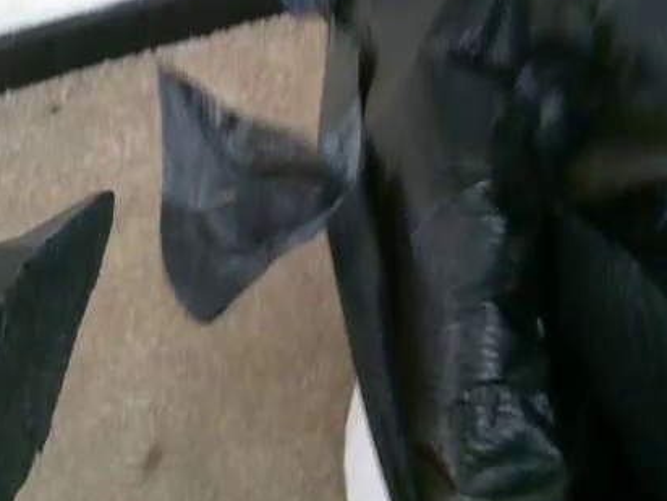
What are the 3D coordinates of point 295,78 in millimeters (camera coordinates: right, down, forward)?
(-41, -138, 553)

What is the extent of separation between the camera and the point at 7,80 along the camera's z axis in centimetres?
48.0

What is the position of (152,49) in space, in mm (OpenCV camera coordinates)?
(-193, -161, 534)

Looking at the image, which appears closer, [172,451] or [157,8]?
[172,451]

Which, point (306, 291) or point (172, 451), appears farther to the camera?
point (306, 291)

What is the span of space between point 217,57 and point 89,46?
13.1 cm

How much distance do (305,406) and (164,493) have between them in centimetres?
11.8

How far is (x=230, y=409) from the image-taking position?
41.8cm

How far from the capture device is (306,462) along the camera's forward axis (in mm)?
410

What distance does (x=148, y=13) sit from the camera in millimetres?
505

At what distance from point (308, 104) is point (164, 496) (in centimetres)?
31.1

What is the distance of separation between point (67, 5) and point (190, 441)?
32.3 cm

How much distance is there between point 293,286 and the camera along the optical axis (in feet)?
1.526

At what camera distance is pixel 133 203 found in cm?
47.0

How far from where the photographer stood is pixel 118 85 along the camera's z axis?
51.4 centimetres

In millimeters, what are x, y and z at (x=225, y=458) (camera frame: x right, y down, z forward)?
(-83, 119, 403)

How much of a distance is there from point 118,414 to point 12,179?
0.672 feet

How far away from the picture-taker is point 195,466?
39.7 centimetres

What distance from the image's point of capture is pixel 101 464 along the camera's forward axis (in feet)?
1.269

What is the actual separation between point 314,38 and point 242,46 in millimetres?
82

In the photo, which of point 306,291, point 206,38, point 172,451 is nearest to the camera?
point 172,451

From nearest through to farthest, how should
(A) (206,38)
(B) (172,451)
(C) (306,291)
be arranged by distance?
(B) (172,451) < (C) (306,291) < (A) (206,38)
